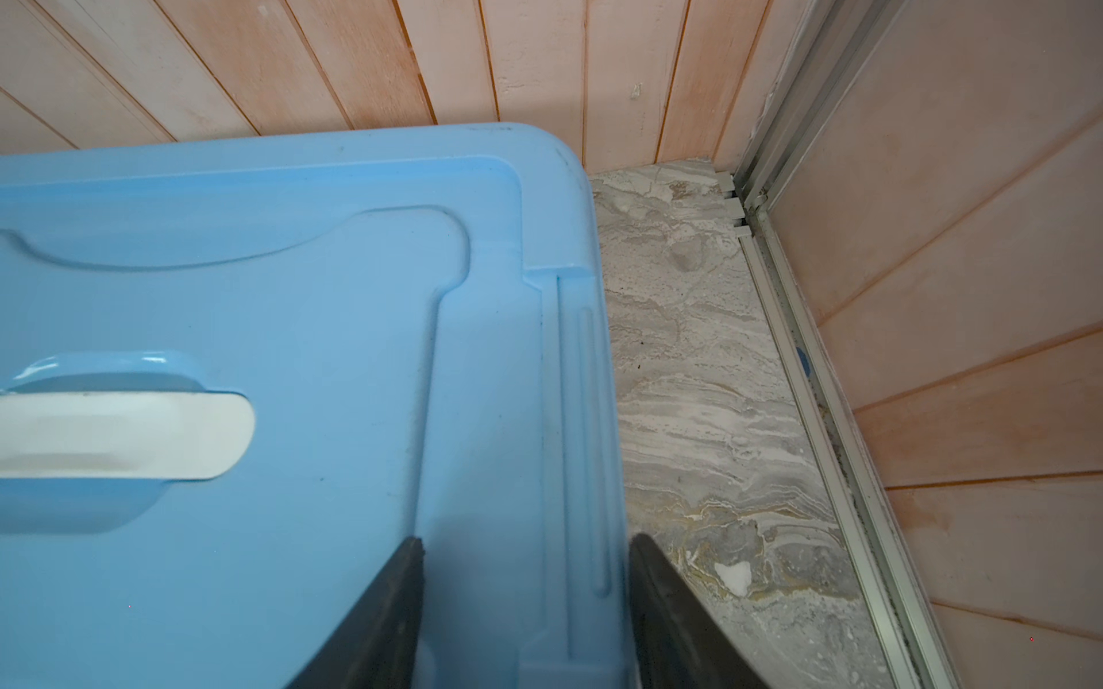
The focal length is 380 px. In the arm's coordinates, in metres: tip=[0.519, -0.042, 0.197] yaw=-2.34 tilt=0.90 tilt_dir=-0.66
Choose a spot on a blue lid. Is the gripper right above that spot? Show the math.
Blue lid: at (358, 278)
Spot straight below the gripper: (521, 556)
Offset right in the image ≈ -0.060 m
Offset up in the image ≈ 0.084 m
Image right, in the arm's axes = (cos(yaw), sin(yaw)) = (cos(-2.34), sin(-2.34)) = (-0.696, -0.718)
Image up, in the arm's axes = (-sin(yaw), cos(yaw)) = (0.718, -0.696)
Move = offset right × image right + offset up × image up = -0.060 × (-0.696, -0.718) + 0.084 × (0.718, -0.696) = (0.102, -0.015) m
New position = tip + move = (0.519, -0.042) + (0.102, -0.015) = (0.621, -0.057) m
Length of the move = √(0.102² + (-0.015)²) = 0.103 m
Lined up (within 0.02 m)? 0.103 ≥ 0.02, so no
